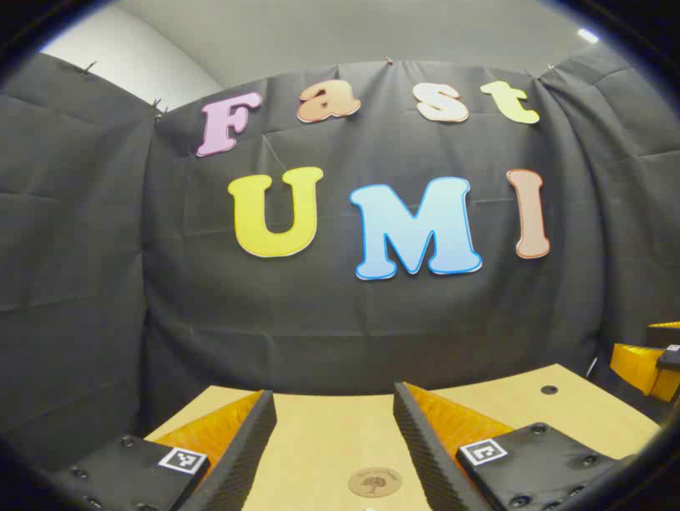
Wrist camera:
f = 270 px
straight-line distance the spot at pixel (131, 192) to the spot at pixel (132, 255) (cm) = 33
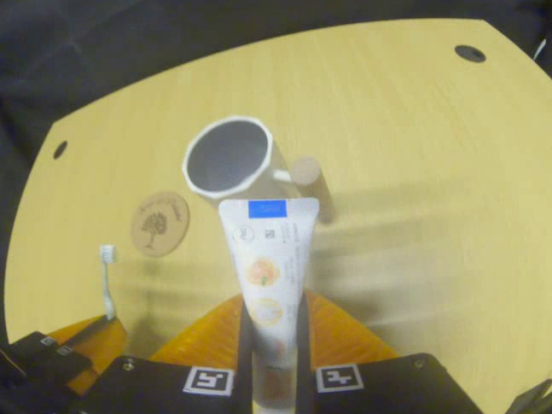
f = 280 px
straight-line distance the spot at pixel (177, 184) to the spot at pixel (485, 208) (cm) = 34
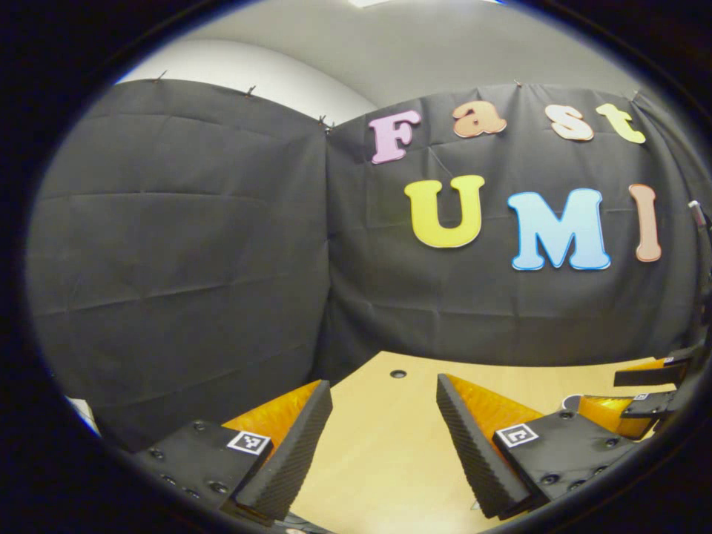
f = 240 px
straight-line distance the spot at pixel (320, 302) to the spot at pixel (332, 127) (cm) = 137
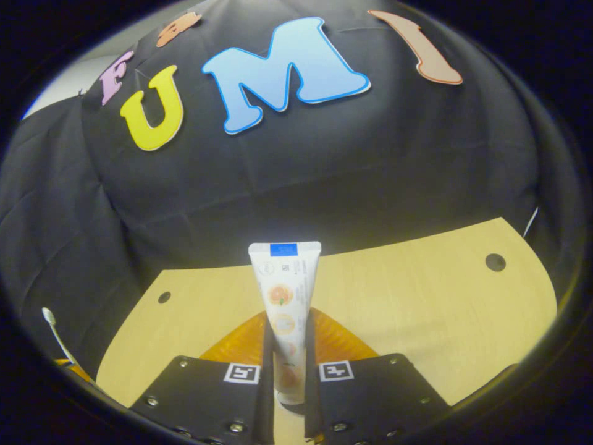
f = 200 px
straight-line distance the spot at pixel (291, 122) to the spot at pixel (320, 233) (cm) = 30
